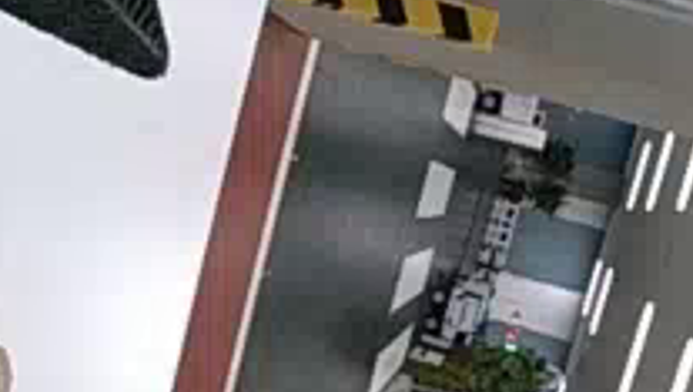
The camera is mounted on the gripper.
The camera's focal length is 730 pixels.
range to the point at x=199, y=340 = 2.82 m
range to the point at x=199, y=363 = 2.88 m
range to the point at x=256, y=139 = 2.83 m
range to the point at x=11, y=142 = 0.37 m
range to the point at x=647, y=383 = 7.05 m
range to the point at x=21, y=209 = 0.38 m
